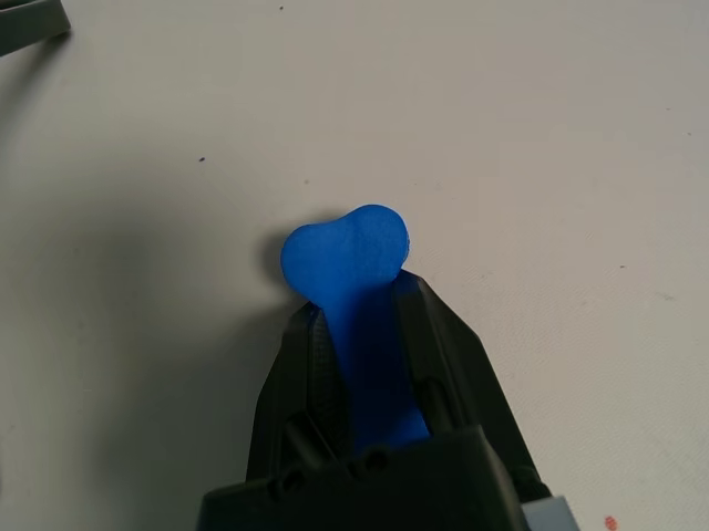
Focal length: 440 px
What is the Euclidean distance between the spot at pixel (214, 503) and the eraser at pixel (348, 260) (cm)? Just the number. 6.7
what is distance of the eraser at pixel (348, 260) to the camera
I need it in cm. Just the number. 11.8
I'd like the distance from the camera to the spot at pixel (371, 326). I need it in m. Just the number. 0.118
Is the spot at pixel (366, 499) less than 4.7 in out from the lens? yes
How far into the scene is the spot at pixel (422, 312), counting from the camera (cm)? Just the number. 9.9
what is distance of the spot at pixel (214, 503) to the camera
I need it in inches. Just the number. 2.7
